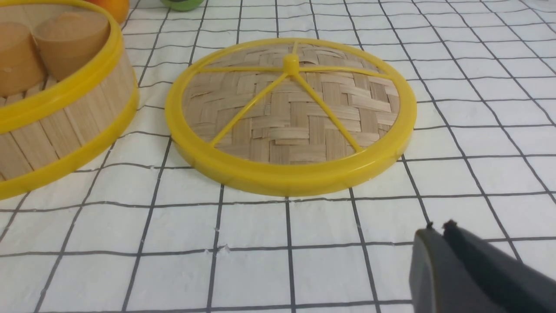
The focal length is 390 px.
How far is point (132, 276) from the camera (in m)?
0.254
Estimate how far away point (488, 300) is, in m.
0.078
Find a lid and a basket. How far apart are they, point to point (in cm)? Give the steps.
Lid: at (290, 112), depth ≈ 32.2 cm
Basket: at (65, 118), depth ≈ 29.6 cm
Offset in the image plane ≈ 16.9 cm
Depth offset = 32.2 − 29.6 = 2.6 cm
Distance = √(offset in the image plane² + depth offset²) = √(16.9² + 2.6²) = 17.1 cm
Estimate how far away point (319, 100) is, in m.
0.328
